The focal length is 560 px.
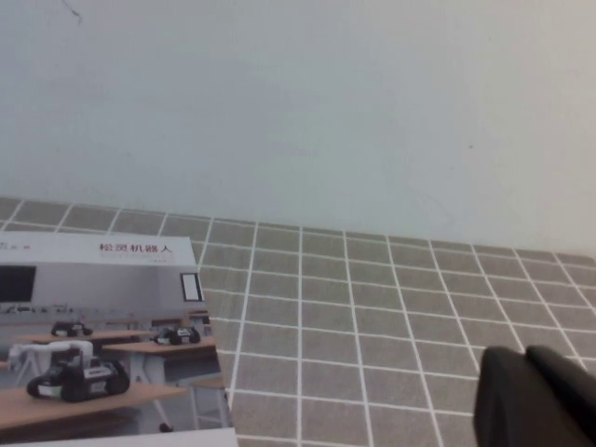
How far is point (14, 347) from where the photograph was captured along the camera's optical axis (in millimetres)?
399

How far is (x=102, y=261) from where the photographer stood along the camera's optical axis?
507 millimetres

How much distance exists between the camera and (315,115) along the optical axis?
1.834ft

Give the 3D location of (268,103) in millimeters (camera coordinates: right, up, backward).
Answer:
(-27, 129, -552)

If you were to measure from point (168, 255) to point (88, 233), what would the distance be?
8.1 centimetres

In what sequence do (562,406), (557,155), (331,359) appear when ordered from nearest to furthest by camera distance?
(562,406) → (331,359) → (557,155)

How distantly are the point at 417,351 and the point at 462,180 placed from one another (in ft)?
0.709

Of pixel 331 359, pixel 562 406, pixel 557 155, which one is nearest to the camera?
pixel 562 406

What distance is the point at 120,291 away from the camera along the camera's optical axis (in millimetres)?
474

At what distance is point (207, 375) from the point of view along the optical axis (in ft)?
1.343

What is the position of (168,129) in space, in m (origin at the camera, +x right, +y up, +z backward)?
(-0.128, 0.106, -0.568)

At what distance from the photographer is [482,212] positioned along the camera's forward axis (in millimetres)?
621

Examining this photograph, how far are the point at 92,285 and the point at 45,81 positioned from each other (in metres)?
0.212

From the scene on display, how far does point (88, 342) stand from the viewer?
41.5 cm

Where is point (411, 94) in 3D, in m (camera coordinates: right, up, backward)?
(0.112, 0.137, -0.550)

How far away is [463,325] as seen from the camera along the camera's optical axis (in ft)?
1.666

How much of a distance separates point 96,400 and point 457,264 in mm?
383

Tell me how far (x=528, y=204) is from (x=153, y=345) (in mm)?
423

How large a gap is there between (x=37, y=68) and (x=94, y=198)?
13.8 cm

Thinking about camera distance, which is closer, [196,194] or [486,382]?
[486,382]

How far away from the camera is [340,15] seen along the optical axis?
510 millimetres

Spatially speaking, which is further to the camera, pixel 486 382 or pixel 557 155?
pixel 557 155

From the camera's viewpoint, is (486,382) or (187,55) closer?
(486,382)
